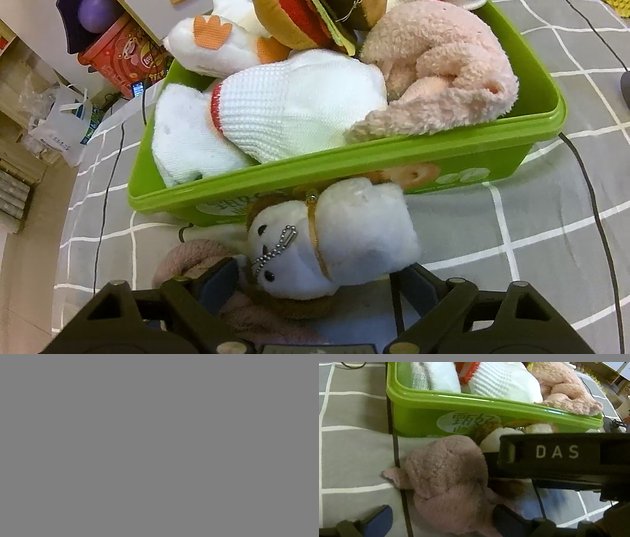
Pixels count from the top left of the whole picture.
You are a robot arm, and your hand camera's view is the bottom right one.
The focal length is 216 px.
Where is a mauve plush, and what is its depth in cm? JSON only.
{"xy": [444, 482], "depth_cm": 14.2}
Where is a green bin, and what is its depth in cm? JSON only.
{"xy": [412, 404], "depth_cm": 14.6}
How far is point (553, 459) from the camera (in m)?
0.088
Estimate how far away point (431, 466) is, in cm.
14.3
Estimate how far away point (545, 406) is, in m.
0.195
